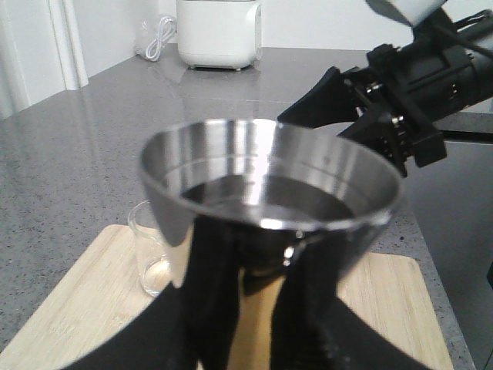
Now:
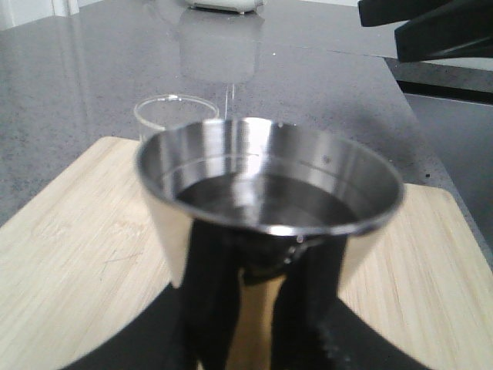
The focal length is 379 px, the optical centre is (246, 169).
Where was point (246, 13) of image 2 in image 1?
[242, 69]
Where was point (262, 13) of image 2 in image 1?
[258, 66]
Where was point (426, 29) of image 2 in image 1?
moved
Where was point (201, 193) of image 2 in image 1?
moved
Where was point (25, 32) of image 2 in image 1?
[40, 111]
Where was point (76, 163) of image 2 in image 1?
[84, 255]
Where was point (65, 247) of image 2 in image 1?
[74, 344]
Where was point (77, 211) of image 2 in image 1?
[84, 306]
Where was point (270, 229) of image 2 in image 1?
moved
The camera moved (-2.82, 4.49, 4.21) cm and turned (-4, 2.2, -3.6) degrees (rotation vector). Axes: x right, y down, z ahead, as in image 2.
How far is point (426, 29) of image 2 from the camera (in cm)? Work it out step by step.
Same point in image 1: it moved, so can't triangulate
Depth ≈ 22.5 cm
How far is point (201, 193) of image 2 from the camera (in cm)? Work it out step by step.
Same point in image 1: it moved, so can't triangulate
Depth ≈ 10.0 cm
